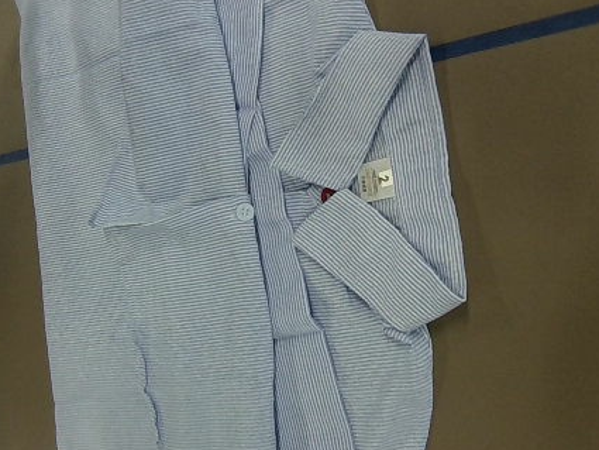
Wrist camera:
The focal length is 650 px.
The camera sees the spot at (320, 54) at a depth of 16.8 in.
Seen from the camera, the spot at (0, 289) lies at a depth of 23.2 in.
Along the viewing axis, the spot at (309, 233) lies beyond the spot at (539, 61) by 2.4 in.
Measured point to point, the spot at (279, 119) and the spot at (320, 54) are 2.0 in apart.
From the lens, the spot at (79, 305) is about 21.0 in away.
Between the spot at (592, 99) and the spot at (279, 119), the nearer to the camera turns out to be the spot at (592, 99).
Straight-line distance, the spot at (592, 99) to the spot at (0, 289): 19.9 in.
